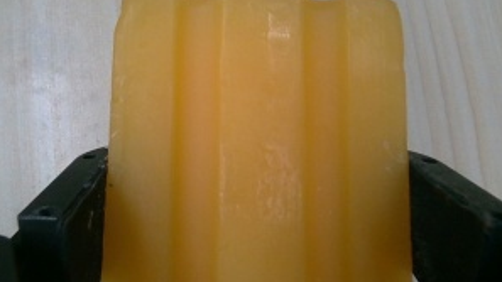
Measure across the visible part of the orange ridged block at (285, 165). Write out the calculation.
Real size ≈ 6.7 cm
Edge pixels: (110, 165), (406, 165)
Size in the image = 406 − 110 = 296 px
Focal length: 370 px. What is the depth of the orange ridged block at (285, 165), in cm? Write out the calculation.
Distance from the camera = focal length × real size ÷ size in the image = 370 × 6.7 ÷ 296 = 8.4 cm
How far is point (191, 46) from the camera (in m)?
0.086
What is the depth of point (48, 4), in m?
0.197
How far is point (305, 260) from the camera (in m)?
0.079
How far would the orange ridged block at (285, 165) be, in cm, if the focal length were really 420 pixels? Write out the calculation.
Distance from the camera = focal length × real size ÷ size in the image = 420 × 6.7 ÷ 296 = 9.5 cm
